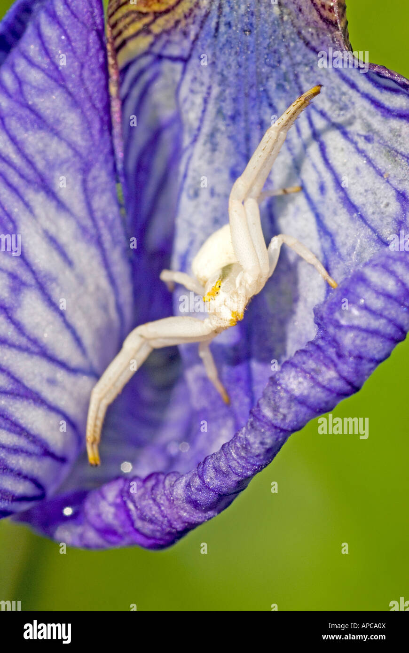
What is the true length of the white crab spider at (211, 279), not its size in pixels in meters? 0.021
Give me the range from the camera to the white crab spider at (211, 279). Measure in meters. 0.054
